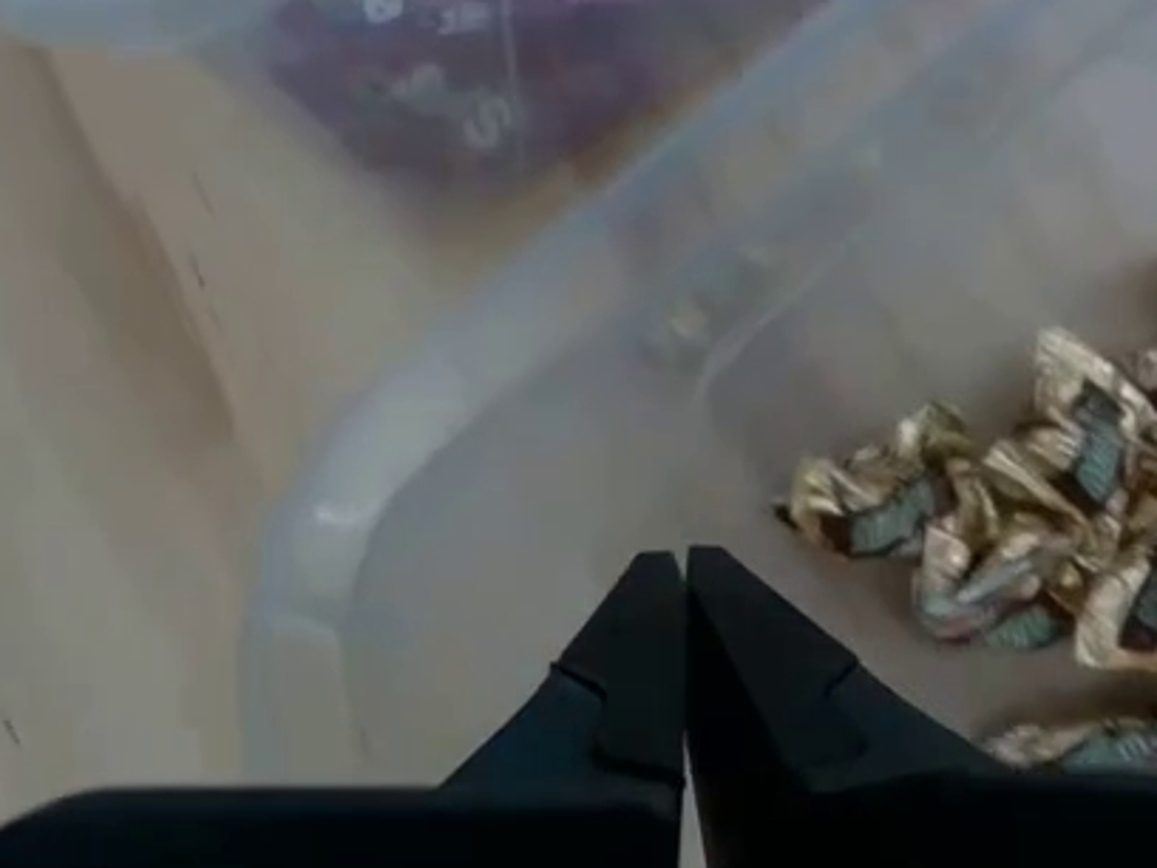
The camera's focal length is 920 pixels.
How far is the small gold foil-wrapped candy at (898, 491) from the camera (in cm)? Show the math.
Actual size ≈ 4.5 cm
Endpoints: (803, 535), (973, 458)
Apparent size = √((973 − 803)² + (535 − 458)²) = 187 px
Distance = focal length × actual size / apparent size = 920 × 4.5 / 187 = 22.1 cm
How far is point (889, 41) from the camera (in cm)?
23.8
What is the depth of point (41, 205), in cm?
24.9
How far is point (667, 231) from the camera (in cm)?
23.7
